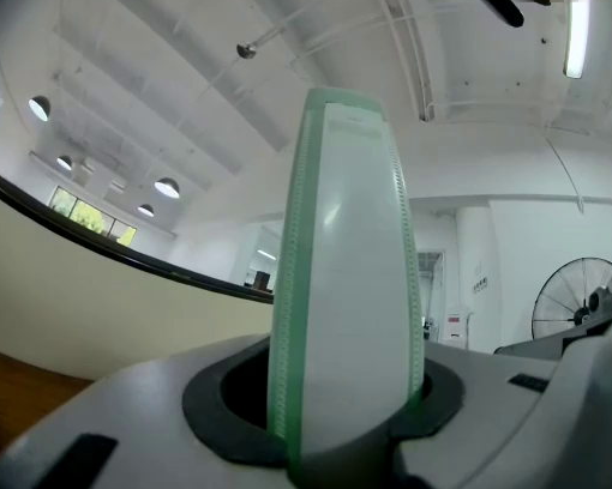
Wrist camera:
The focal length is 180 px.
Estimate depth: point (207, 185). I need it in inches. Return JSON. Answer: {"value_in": 185.4}
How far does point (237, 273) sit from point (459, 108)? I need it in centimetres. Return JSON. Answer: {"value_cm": 419.4}
